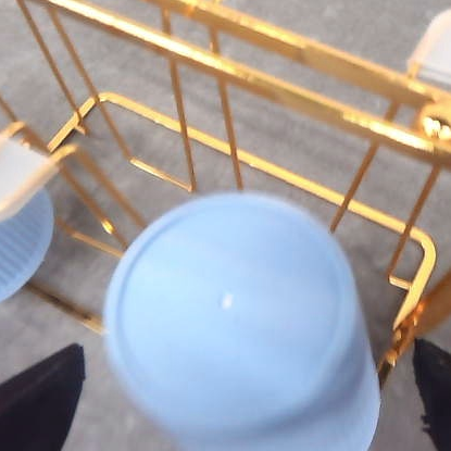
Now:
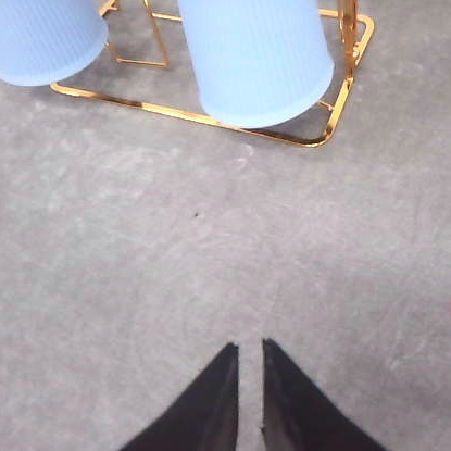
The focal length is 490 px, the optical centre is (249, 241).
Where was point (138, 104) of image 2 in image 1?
[92, 318]
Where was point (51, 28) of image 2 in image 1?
out of view
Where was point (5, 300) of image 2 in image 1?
out of view
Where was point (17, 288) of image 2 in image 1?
out of view
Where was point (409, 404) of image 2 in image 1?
out of view
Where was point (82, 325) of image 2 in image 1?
out of view
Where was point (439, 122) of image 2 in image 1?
out of view
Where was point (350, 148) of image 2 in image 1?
out of view
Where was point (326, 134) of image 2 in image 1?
hidden
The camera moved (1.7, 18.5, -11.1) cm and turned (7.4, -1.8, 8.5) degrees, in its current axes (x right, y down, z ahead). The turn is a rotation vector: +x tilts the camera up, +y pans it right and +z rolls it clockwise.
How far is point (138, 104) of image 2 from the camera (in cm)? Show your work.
Same point in image 1: (92, 318)
Lens distortion: small
With the camera's turn undone = (92, 318) rotated by (-7.4, 1.8, -8.5) degrees = (122, 405)
Shift in y = 405 - 104 = 301 px
Pixels from centre = 405 - 241 = 164 px
Depth = (focal length * move down - pixels from centre * move ahead) / shift = (490 * 18.5 - 164 * (-11.1)) / 301 = (9065 - (-1820.4)) / 301 = 10885.4 / 301 = 36.2 cm
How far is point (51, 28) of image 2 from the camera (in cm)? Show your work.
Same point in image 1: out of view, so can't triangulate
Depth ~ 30.9 cm
